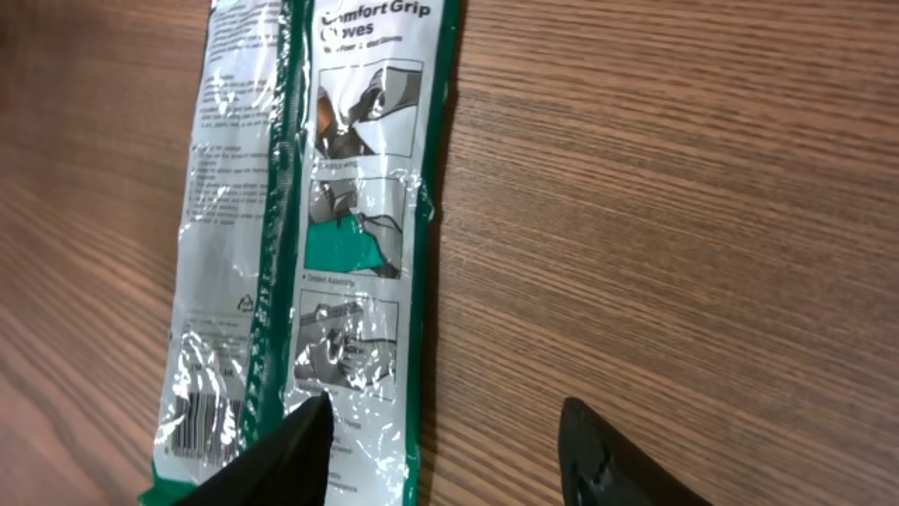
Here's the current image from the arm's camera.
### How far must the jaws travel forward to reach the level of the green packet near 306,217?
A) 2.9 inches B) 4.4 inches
B

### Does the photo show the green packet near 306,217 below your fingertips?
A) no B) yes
A

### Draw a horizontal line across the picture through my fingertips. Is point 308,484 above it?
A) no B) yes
A

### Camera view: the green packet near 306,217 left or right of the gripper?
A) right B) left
B

